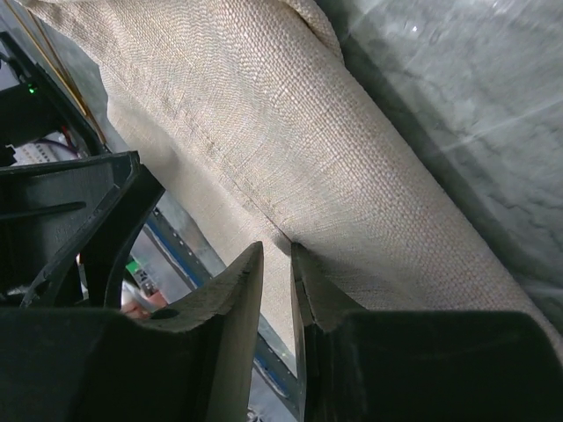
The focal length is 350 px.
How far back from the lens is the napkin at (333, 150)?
86 mm

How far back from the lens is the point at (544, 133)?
62 mm

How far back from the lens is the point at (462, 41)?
64 mm

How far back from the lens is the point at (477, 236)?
82 mm

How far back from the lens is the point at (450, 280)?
84 mm

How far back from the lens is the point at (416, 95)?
77 mm

